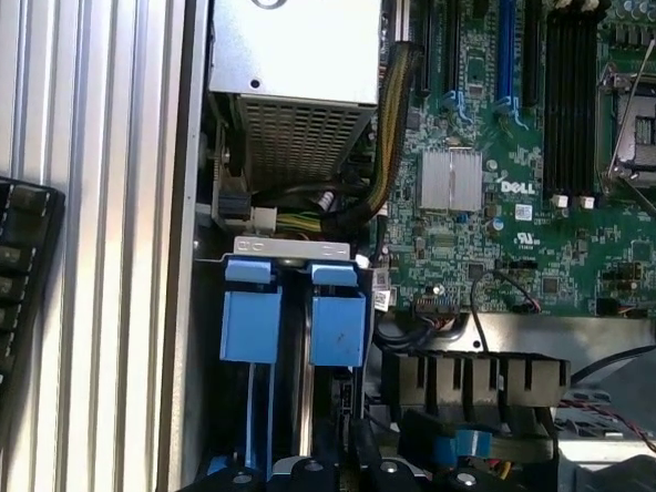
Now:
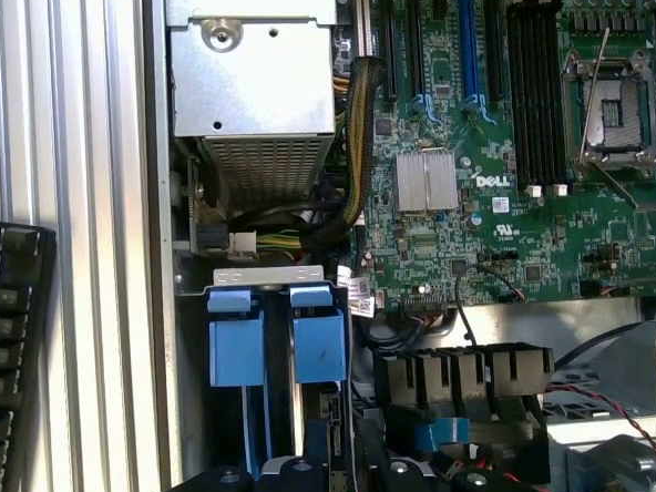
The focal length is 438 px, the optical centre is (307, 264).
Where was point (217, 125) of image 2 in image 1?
[255, 84]
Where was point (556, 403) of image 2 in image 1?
[568, 420]
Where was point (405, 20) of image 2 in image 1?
[443, 15]
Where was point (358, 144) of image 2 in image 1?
[390, 130]
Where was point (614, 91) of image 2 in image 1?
[649, 108]
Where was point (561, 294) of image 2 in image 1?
[577, 309]
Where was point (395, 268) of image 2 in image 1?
[410, 266]
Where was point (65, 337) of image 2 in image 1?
[64, 304]
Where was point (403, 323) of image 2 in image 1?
[414, 323]
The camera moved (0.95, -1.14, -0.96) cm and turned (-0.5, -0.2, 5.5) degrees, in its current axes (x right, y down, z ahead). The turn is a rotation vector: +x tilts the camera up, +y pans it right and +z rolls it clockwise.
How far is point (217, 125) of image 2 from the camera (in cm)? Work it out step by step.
Same point in image 1: (255, 84)
Lens distortion: small
With the camera's turn undone = (255, 84) rotated by (0.5, 0.2, -5.5) degrees = (239, 85)
Parallax in y = 85 - 125 = -40 px
Pixels from centre = 85 - 264 = -179 px
Depth = (focal length * move down - pixels from centre * move ahead) / parallax = (438 * (-1.14) - (-179) * (-0.96)) / (-40) = (-499.32 - 171.84) / (-40) = -671.16 / (-40) = 16.8 cm
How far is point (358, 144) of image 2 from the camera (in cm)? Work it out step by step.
Same point in image 1: (390, 130)
Lens distortion: small
With the camera's turn undone = (390, 130) rotated by (0.5, 0.2, -5.5) degrees = (378, 118)
Parallax in y = 118 - 144 = -26 px
Pixels from centre = 118 - 264 = -146 px
Depth = (focal length * move down - pixels from centre * move ahead) / parallax = (438 * (-1.14) - (-146) * (-0.96)) / (-26) = (-499.32 - 140.16) / (-26) = -639.48 / (-26) = 24.6 cm
